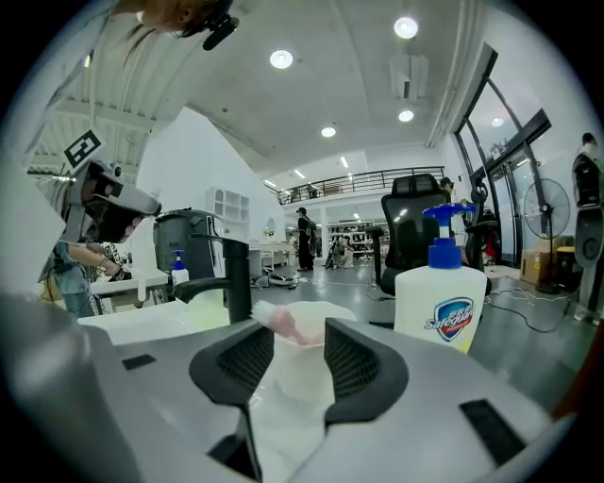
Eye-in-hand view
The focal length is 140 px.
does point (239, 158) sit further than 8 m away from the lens no
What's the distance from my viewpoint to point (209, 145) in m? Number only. 2.31
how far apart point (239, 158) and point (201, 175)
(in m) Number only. 1.27
